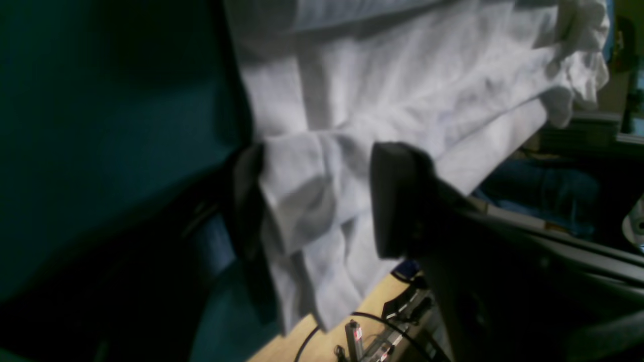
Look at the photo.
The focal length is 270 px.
I'm trying to tell which is farther from the camera, the spot at (x=211, y=62) or the spot at (x=467, y=345).
1) the spot at (x=211, y=62)
2) the spot at (x=467, y=345)
1)

I'm trying to tell which is farther from the camera, the spot at (x=160, y=27) or the spot at (x=289, y=78).
1) the spot at (x=160, y=27)
2) the spot at (x=289, y=78)
2)

Work out how far the spot at (x=439, y=282) is from the camera's viewpoint.
1) 2.1 in
2) 1.5 in
3) 3.1 in
4) 4.4 in
3)

Distance from the spot at (x=160, y=27) to the spot at (x=67, y=188)?
1) 5.3 in
2) 2.1 in
3) 8.3 in
4) 3.4 in
2)

How far away does the spot at (x=67, y=188) sit from the point where this was shot?
1) 3.0 in
2) 1.8 in
3) 1.0 in
1)

distance from camera to the spot at (x=210, y=57)?
1) 1.9 in
2) 3.7 in
2)

